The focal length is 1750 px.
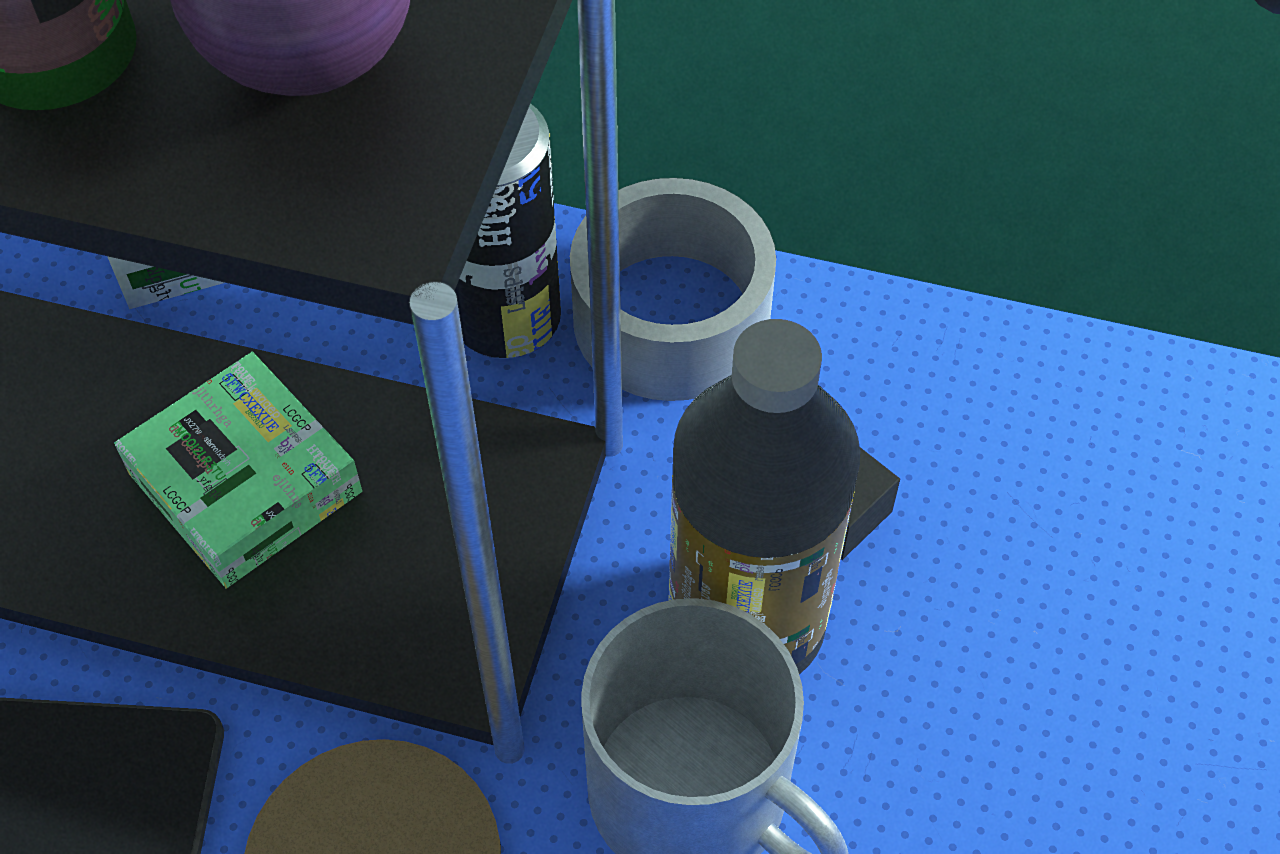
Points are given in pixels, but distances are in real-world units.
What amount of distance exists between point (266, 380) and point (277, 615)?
10.6cm

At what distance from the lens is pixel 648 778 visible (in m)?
0.72

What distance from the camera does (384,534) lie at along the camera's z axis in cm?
76.9

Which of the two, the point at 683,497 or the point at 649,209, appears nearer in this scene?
the point at 683,497

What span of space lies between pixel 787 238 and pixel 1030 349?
0.58 meters

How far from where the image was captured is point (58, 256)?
2.847ft

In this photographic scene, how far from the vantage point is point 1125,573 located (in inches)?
30.44

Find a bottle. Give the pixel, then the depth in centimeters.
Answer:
[765,488], 61.6 centimeters

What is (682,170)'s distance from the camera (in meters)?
1.37

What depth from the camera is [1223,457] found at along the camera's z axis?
80.5 centimetres

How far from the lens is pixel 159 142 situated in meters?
0.49

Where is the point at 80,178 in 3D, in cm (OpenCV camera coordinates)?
(-15.5, -6.9, 48.5)

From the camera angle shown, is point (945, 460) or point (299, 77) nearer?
point (299, 77)

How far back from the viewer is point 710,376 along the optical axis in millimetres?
810

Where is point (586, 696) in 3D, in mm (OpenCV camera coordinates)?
(-20, 99, 645)

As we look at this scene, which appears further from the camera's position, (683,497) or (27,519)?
(27,519)

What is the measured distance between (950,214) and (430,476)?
2.161ft

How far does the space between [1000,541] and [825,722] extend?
120mm
